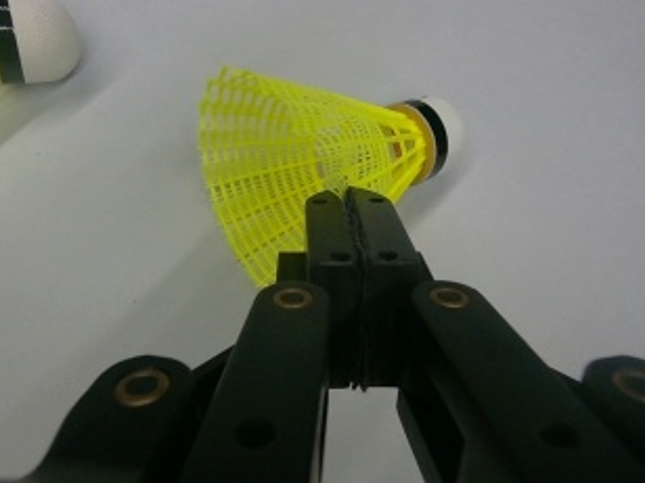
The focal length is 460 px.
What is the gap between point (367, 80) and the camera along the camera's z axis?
16.9cm

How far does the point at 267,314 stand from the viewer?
0.075m

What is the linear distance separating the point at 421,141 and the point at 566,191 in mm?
72

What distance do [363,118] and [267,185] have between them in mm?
36

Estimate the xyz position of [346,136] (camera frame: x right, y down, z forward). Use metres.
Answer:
(0.007, -0.031, 0.137)

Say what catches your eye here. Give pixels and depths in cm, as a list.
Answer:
- yellow shuttlecock (308, 151): 14.1 cm

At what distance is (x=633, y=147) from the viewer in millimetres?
181

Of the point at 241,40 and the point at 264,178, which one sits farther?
the point at 241,40

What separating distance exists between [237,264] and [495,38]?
13.6 centimetres

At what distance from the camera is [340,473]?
0.136 metres

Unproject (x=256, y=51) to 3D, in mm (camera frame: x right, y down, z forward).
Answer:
(-24, -69, 164)

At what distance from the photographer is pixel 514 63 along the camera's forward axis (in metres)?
0.181

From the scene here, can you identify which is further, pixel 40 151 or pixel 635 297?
pixel 635 297

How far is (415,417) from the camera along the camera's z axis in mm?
79

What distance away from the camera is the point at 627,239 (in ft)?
0.561

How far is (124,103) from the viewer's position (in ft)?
0.498
